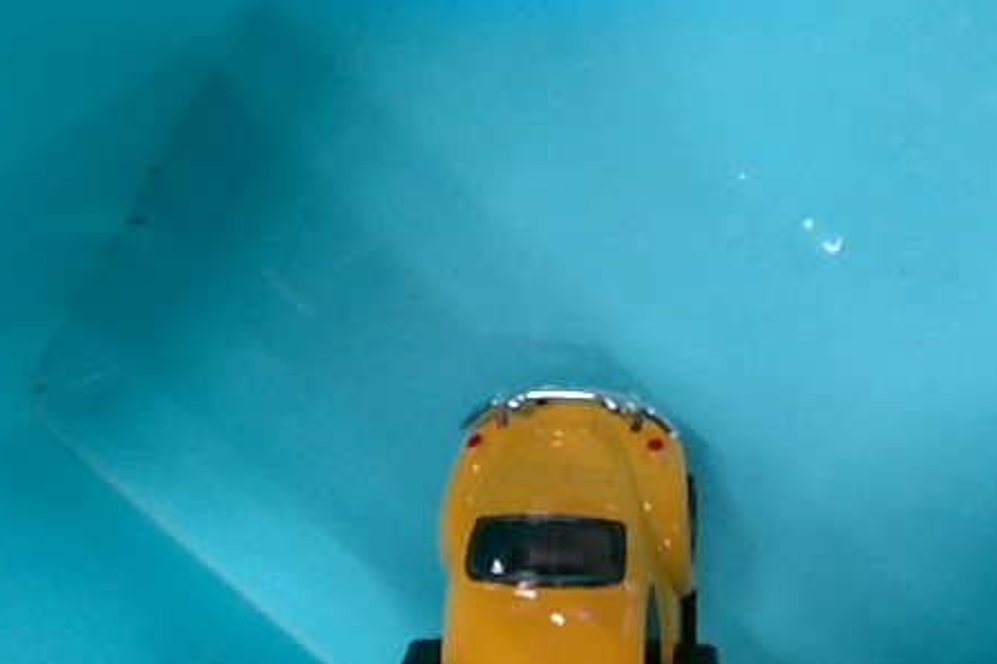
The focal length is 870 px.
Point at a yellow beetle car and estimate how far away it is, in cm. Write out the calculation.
Position in the image: (566, 519)
Edge pixels: (443, 650), (671, 650)
Size in the image = 671 - 443 = 228 px
Actual size: about 3.6 cm
Depth = focal length * actual size / size in the image = 870 * 3.6 / 228 = 13.7 cm
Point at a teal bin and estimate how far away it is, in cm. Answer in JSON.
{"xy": [910, 162], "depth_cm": 15.4}
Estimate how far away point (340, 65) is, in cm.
16.6
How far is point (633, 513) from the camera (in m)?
0.140
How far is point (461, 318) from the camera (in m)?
0.176
